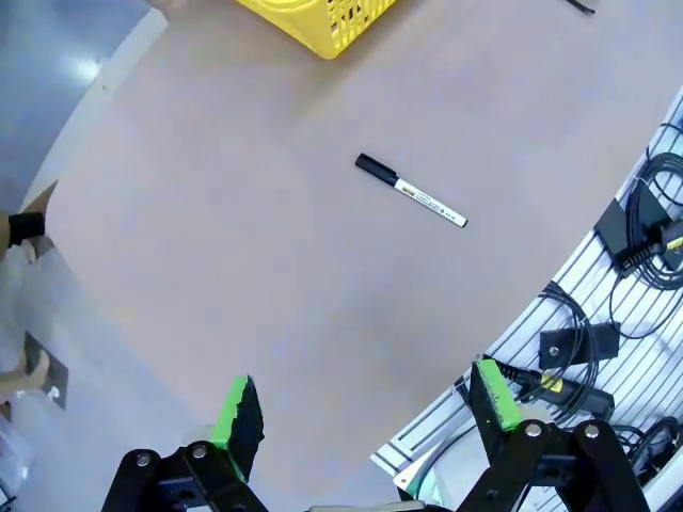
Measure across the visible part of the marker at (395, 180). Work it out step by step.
Real span: about 13.7 cm
Endpoints: (357, 157), (466, 222)
Apparent span = sqrt((466 - 357)^2 + (222 - 157)^2) = 127 px
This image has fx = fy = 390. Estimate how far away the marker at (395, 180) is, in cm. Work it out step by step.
Distance from the camera = focal length * real span / apparent span = 390 * 13.7 / 127 = 42.1 cm
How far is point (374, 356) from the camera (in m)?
0.430
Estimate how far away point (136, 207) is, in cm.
46.2
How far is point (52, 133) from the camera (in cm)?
148.8
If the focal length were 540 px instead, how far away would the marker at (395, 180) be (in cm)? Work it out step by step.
Distance from the camera = focal length * real span / apparent span = 540 * 13.7 / 127 = 58.3 cm
